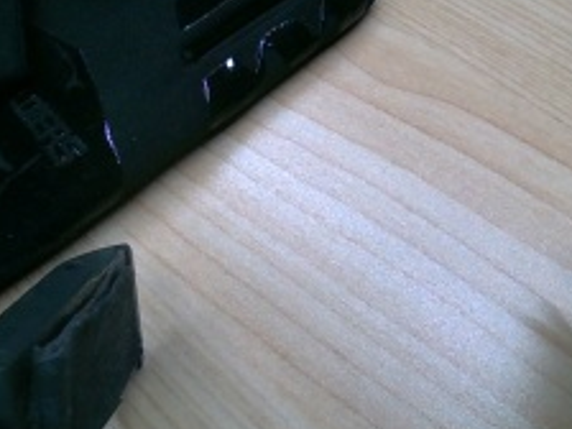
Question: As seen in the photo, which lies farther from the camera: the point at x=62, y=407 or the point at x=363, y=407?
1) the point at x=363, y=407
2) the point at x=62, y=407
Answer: 1

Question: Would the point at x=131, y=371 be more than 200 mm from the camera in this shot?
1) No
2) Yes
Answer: 1

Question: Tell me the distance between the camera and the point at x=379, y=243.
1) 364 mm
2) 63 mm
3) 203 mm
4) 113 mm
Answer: 4

